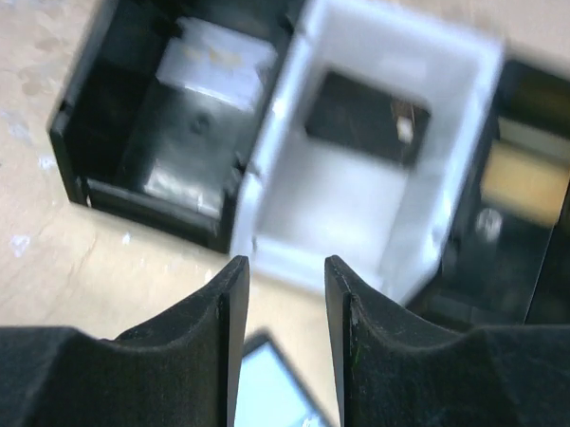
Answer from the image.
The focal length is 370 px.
Quick one: depth of the spot at <248, 66>?
A) 11.7 inches
B) 4.8 inches
C) 7.5 inches
-> A) 11.7 inches
Check whether the distance from the camera to the spot at <503, 386> exceeds 0.8 inches.
A) Yes
B) No
-> A) Yes
the spot at <319, 51> or the spot at <163, 250> nearer to camera
A) the spot at <163, 250>
B) the spot at <319, 51>
-> B) the spot at <319, 51>
What's the depth to the spot at <189, 252>?
A) 5.3 inches
B) 2.4 inches
C) 11.4 inches
-> C) 11.4 inches
What's the depth of the spot at <515, 126> in this frame?
A) 5.7 inches
B) 11.2 inches
-> B) 11.2 inches
how far between the spot at <319, 51> and the spot at <248, 66>
A) 2.8 inches
B) 5.9 inches
-> A) 2.8 inches
So how far is the spot at <515, 126> from the spot at <503, 386>?
A) 12.1 inches
B) 23.4 inches
C) 6.3 inches
D) 45.1 inches
-> A) 12.1 inches
